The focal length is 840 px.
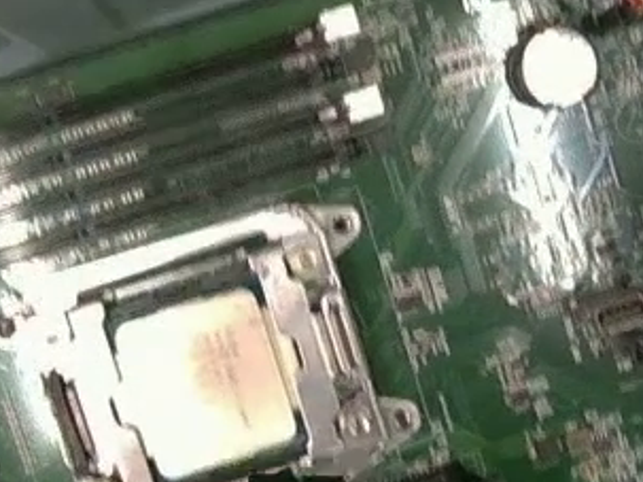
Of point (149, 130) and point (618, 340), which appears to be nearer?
point (149, 130)

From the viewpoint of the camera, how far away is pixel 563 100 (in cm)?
22.6

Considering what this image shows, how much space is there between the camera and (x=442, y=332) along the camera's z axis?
237 millimetres

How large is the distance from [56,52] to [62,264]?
0.057 m

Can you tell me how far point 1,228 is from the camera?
0.718 ft

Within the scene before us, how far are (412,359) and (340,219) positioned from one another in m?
0.044

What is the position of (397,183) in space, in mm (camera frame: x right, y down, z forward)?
(20, -16, 231)

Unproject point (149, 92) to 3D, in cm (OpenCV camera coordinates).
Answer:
(-4.6, -3.9, 21.8)

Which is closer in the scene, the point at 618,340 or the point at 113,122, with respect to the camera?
the point at 113,122

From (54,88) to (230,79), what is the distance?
47mm

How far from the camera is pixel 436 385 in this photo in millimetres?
238

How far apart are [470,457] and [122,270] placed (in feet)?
0.359

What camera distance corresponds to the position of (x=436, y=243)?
0.234 metres

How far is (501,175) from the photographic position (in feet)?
0.766

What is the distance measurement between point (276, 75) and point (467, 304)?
0.082 m

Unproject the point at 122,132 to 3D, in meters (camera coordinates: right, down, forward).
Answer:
(-0.053, -0.029, 0.219)

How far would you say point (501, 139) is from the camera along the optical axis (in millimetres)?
232

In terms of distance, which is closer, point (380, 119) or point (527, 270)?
point (380, 119)

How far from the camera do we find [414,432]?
0.785ft

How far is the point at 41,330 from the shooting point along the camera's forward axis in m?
0.221

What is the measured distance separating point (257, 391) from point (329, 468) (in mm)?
28
